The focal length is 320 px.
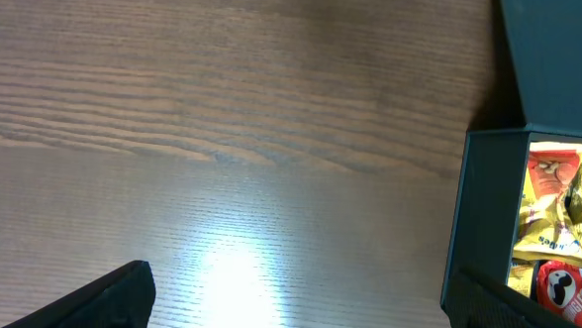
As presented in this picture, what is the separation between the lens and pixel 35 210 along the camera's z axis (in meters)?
0.318

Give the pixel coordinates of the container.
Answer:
(483, 215)

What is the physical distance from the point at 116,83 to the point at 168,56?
5.6 cm

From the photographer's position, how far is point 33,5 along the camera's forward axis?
30.3 centimetres

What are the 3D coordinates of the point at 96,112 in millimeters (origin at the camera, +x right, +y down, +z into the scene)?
(-186, -49, 310)

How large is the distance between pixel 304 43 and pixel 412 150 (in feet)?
0.480

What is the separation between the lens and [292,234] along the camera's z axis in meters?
0.319

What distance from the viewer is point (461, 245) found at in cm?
29.8

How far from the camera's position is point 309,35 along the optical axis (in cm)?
30.4

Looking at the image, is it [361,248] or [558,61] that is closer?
[558,61]

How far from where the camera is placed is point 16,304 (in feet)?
1.067

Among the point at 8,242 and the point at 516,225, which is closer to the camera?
the point at 516,225

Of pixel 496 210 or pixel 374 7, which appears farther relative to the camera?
pixel 374 7

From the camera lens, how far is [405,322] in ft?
1.067

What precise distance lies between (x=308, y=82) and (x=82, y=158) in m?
0.230

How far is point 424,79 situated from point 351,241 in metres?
0.172

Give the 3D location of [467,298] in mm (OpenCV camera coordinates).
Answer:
(46, 35, 82)

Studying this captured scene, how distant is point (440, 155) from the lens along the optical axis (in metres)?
0.312
